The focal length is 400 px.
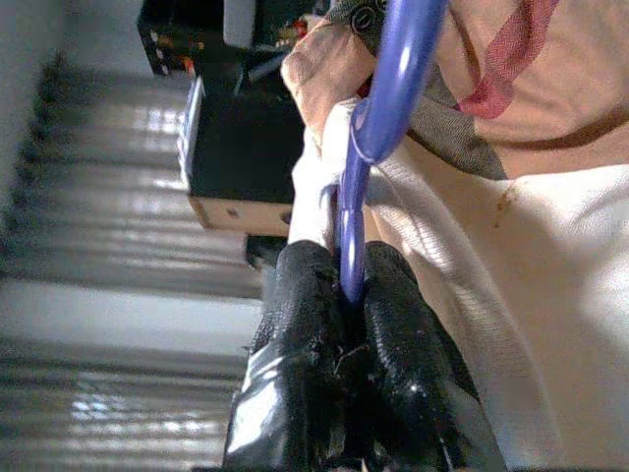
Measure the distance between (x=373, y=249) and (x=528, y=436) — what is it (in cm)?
4.7

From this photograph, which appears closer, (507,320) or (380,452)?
(380,452)

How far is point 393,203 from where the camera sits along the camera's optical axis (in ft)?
0.343

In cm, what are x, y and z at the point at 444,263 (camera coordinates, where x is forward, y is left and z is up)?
(9.1, -3.0, -0.7)

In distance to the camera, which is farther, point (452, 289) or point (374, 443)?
point (452, 289)

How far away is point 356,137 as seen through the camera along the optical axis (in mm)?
62

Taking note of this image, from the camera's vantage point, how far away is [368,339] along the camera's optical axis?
0.216ft

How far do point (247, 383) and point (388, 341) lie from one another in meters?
0.023

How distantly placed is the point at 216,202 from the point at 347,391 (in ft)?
2.854

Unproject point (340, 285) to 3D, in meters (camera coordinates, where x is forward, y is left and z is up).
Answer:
(0.073, -0.005, -0.010)

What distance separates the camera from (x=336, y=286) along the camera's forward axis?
73 millimetres

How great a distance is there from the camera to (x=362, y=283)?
7.2 centimetres

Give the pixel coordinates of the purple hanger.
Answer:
(383,109)

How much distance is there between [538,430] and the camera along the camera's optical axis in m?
0.076

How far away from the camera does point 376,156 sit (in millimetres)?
60

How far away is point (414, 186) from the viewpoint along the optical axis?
105 mm
